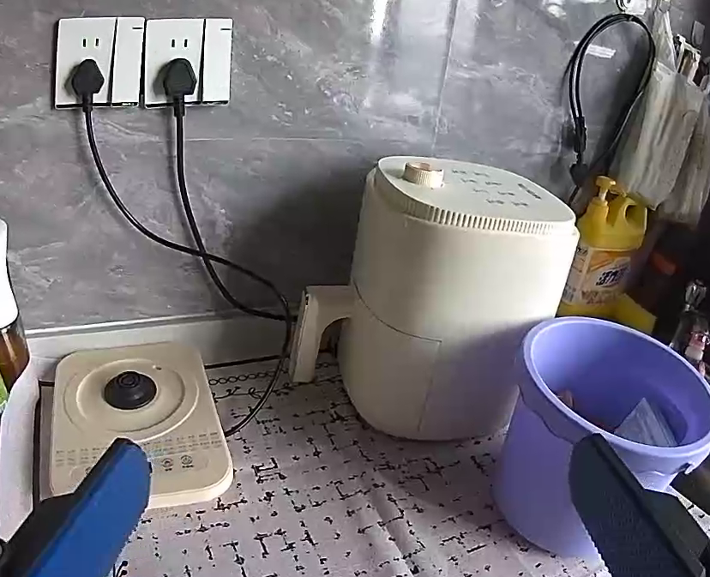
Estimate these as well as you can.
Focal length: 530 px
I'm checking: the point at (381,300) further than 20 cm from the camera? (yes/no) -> yes
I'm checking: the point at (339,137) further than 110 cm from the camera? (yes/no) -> no
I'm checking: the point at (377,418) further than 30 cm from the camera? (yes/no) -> yes
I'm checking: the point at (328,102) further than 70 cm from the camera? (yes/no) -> no
